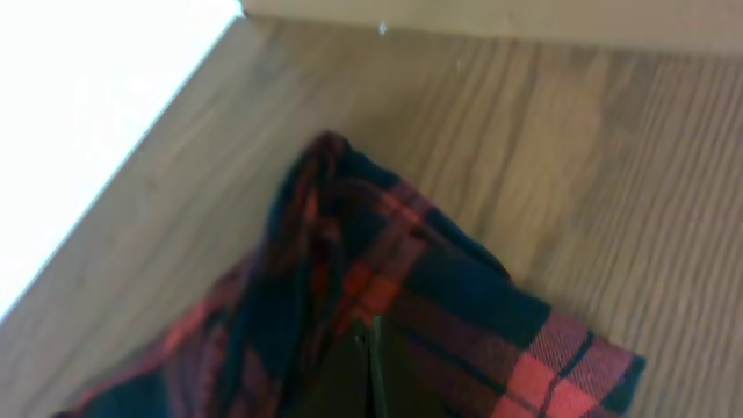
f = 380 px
The straight-line distance between the gripper tips and the plaid garment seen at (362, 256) is 7 centimeters.
